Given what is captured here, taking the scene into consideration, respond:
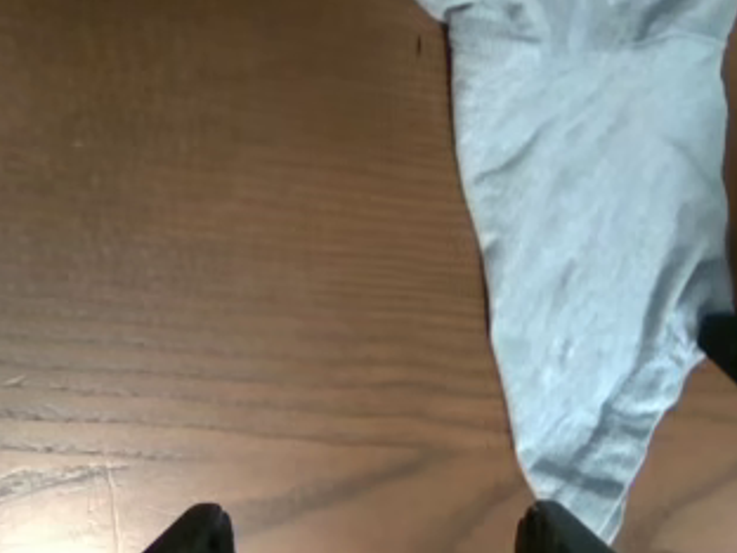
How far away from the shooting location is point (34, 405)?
22.9 centimetres

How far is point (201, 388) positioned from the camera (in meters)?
0.248

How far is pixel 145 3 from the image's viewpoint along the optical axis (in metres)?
0.228

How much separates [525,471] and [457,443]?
3.4 centimetres

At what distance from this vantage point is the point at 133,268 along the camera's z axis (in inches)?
9.28

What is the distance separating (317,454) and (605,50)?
18.5 cm

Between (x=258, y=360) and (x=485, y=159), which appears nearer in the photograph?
(x=258, y=360)

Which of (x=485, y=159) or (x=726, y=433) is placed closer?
(x=485, y=159)

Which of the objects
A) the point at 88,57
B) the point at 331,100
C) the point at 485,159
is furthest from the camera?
the point at 485,159

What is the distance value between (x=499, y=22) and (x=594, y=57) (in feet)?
0.142

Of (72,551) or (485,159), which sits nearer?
(72,551)

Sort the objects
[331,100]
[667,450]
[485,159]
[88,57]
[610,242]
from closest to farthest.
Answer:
[88,57], [331,100], [485,159], [610,242], [667,450]

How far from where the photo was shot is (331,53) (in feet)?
0.825

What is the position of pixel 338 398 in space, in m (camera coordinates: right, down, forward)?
(-0.010, 0.042, 0.267)

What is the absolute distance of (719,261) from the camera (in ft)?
1.066

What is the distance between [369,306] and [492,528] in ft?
0.341

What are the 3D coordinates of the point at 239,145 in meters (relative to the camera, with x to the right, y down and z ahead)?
(-0.041, -0.042, 0.243)

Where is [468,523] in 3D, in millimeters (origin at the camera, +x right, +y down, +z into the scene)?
(38, 94, 293)

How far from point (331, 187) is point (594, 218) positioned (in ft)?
0.356

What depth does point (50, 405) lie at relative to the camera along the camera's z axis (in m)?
0.231

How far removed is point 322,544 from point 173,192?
0.434 feet

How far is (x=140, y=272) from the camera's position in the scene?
0.776 ft

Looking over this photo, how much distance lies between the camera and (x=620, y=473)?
315 mm
